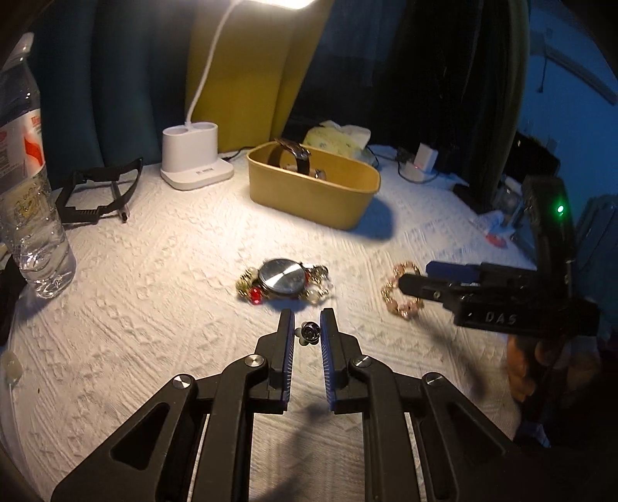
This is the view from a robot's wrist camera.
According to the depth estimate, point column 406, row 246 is 27.5 cm from the camera.
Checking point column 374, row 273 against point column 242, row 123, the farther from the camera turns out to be point column 242, row 123.
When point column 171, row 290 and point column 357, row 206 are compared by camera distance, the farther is point column 357, row 206.
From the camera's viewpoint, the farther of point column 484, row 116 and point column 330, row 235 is point column 484, row 116.
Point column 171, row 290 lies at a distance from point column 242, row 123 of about 34.5 cm.
